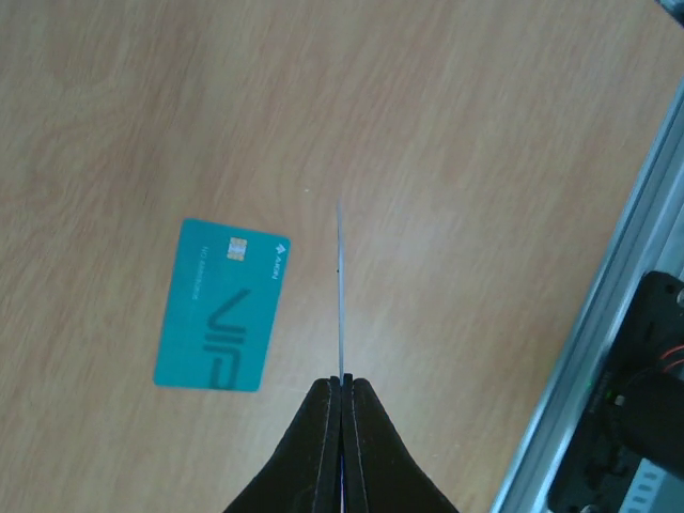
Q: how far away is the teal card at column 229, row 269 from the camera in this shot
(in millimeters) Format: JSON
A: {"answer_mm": 209}
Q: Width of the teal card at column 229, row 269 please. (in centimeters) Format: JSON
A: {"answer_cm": 5.3}
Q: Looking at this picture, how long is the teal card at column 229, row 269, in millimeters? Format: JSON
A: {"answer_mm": 84}
